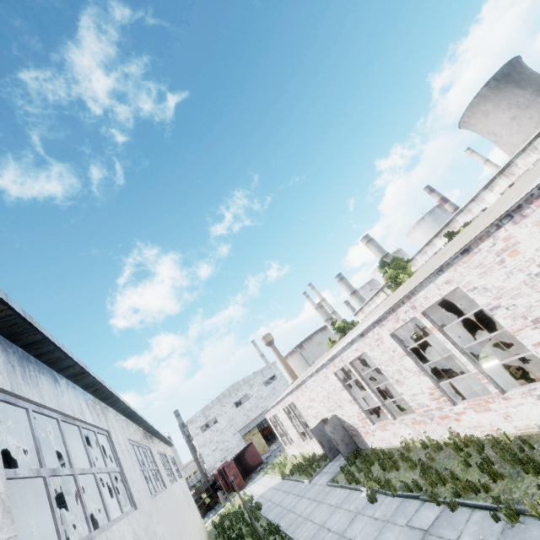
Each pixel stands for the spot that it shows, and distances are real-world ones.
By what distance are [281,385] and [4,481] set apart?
171ft

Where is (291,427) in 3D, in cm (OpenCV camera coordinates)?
(198, 1445, 2480)

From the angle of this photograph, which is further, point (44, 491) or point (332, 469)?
point (332, 469)

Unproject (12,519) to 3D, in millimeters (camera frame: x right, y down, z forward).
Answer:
(-2536, 2453, 2656)

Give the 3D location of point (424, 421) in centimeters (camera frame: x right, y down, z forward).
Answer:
(638, 624, 1112)

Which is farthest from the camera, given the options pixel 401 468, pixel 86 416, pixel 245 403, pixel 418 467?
pixel 245 403

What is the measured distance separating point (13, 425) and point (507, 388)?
46.2 feet

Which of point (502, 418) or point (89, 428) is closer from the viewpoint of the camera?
point (89, 428)

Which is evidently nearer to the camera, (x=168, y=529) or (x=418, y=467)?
(x=168, y=529)

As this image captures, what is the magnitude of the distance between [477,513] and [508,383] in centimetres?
392

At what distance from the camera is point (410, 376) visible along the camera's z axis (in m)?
10.8

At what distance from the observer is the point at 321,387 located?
17250 mm

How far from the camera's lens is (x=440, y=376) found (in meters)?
17.4

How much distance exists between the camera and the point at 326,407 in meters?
17.7

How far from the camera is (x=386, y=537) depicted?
8.16m

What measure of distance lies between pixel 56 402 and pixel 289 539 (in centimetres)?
1248

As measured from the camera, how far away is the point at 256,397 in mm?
48781

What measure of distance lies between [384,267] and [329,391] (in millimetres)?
18617

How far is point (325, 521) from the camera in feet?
37.8

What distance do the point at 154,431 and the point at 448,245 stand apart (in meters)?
19.3

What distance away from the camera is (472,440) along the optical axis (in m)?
9.29

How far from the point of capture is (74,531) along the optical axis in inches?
916

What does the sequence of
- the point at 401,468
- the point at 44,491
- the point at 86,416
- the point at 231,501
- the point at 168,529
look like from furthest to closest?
the point at 231,501, the point at 401,468, the point at 168,529, the point at 86,416, the point at 44,491
